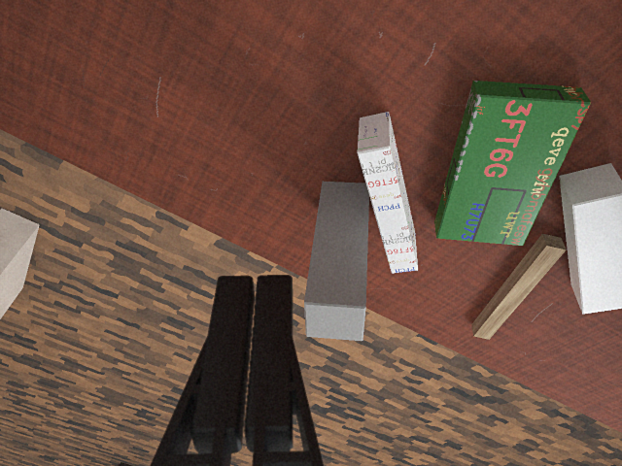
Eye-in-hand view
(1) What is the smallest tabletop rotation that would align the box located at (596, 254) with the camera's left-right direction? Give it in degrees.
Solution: 66°
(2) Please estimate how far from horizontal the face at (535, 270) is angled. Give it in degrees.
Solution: 1°
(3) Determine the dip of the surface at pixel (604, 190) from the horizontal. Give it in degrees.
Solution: 90°
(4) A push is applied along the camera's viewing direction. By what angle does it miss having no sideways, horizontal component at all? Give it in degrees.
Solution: 44°
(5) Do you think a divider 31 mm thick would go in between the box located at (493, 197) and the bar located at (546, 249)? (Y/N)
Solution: N
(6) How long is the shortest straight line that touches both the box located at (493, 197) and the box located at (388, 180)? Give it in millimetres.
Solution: 14 mm
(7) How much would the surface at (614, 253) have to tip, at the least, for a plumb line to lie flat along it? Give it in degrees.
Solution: 90°
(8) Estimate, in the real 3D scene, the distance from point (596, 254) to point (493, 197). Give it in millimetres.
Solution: 73 mm
